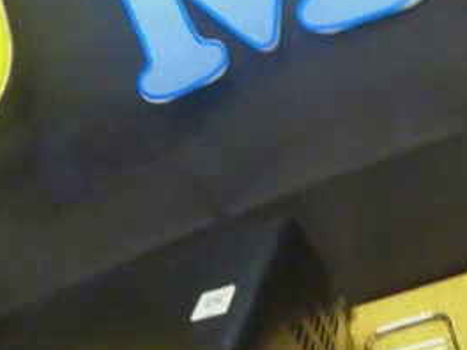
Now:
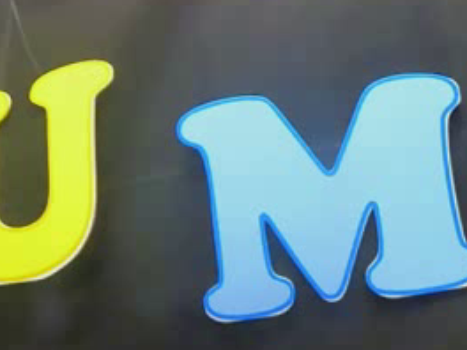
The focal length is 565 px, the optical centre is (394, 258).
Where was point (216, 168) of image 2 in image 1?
out of view
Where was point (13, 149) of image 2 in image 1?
out of view
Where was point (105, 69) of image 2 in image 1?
out of view
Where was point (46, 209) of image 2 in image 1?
out of view
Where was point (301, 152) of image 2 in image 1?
out of view
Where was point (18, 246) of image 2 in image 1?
out of view
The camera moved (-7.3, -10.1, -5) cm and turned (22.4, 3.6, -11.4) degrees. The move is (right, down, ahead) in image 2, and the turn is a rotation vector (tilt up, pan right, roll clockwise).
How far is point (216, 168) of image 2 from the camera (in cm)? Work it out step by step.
Same point in image 1: out of view, so can't triangulate
Depth ≈ 65.8 cm
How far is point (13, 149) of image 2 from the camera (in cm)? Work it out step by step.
Same point in image 1: out of view, so can't triangulate
Depth ≈ 63.7 cm
